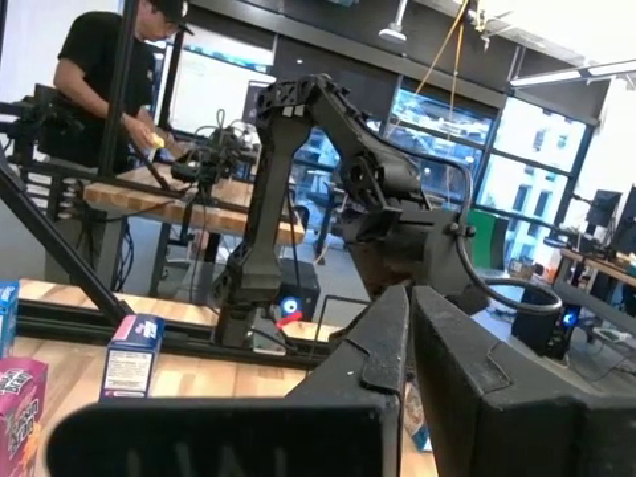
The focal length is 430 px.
required lateral move for the pink Raisin Bran cereal box @ x=0, y=396:
left
lateral and vertical TCP move to the blue cereal box @ x=135, y=342:
left by 253 mm, down by 196 mm
the blue cereal box @ x=135, y=342 forward separation from fingertips along the gripper's axis:
269 mm
Cam-frame TCP up/down to face the pink Raisin Bran cereal box @ x=0, y=396:
down
the pink Raisin Bran cereal box @ x=0, y=396 axial distance ahead of gripper:
153 mm
